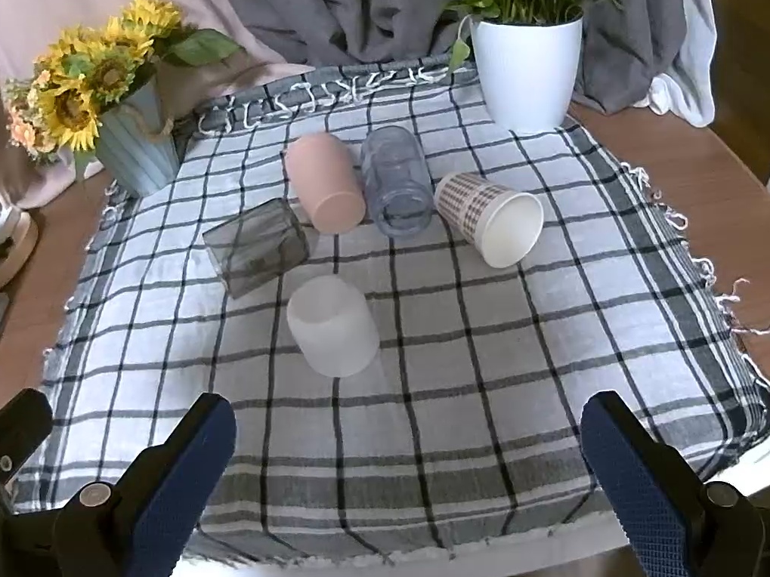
1. Is the width of the white cup @ (499, 217) above 0.04 m? Return a boolean.
true
2. How wide is the pink cup @ (318, 163), so I know how far to open the claw?
approx. 0.063 m
3. Now find how far the sunflower pot @ (134, 146) is from the pink cup @ (318, 163).
approx. 0.293 m
4. Which object, the white plant pot @ (524, 64) or the checked cloth, has more distance to the camera?
the white plant pot
5. The pink cup @ (318, 163) is how far from the camera?
approx. 0.472 m
6. What is the length of the white cup @ (499, 217) at its widest or tallest, whichever is longer?
approx. 0.099 m
7. Say the depth of the white cup @ (499, 217).
approx. 0.385 m
